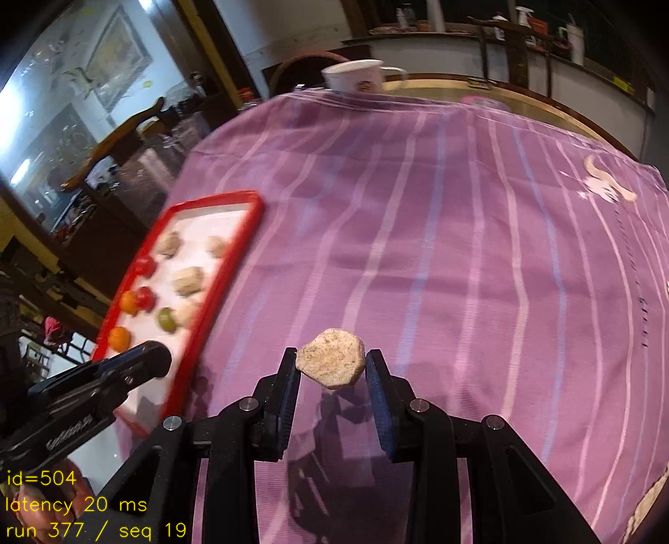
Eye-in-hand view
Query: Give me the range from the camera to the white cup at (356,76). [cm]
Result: Measured from the camera, the white cup at (356,76) is 31 centimeters away.
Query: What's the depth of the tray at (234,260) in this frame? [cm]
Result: The estimated depth of the tray at (234,260) from the camera is 25 centimeters.
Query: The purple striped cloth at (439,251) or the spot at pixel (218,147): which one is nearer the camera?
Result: Comparing how far the purple striped cloth at (439,251) and the spot at pixel (218,147) are from the camera, the nearer is the purple striped cloth at (439,251).
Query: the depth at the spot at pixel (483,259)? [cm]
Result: The distance from the camera to the spot at pixel (483,259) is 19 centimeters.
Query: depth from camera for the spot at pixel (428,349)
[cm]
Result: Along the camera's viewing axis, the spot at pixel (428,349) is 17 centimeters out.
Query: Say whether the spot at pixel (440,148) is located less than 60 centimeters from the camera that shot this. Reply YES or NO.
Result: YES.
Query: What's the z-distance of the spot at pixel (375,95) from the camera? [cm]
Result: From the viewpoint of this photo, the spot at pixel (375,95) is 34 centimeters away.
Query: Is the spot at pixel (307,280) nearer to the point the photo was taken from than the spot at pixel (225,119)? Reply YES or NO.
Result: YES.
